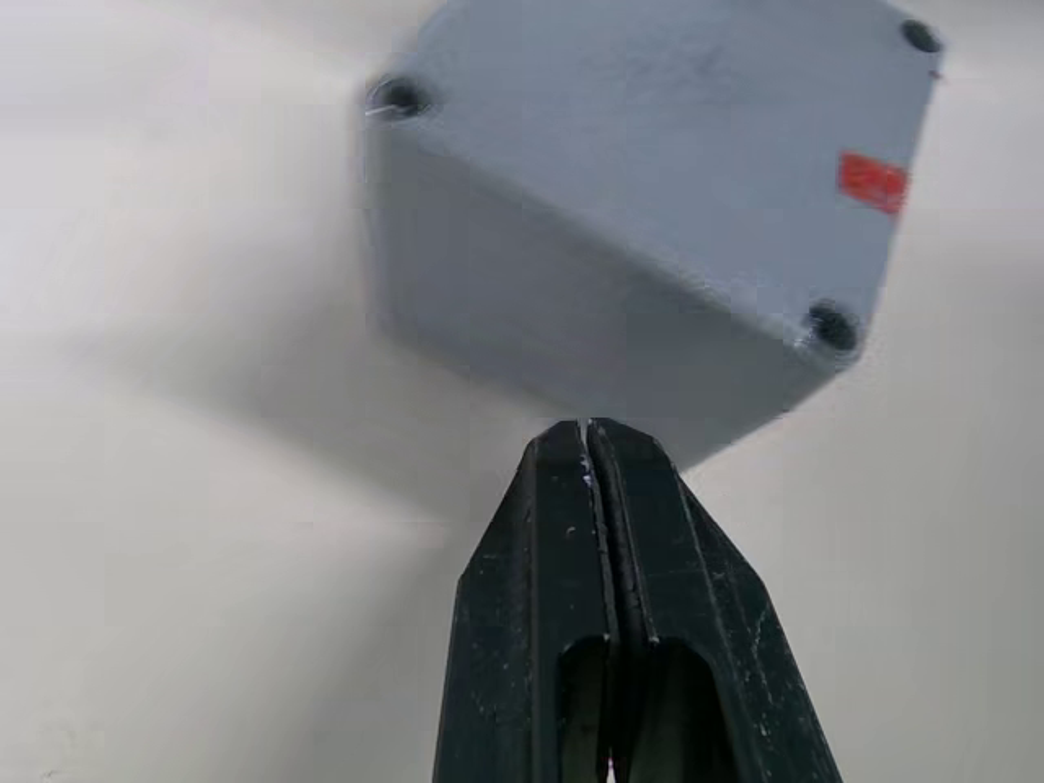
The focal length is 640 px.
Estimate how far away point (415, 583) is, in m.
0.110
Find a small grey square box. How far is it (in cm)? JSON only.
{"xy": [637, 203], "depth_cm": 8.5}
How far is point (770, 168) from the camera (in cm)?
9.4
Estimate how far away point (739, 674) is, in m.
0.055
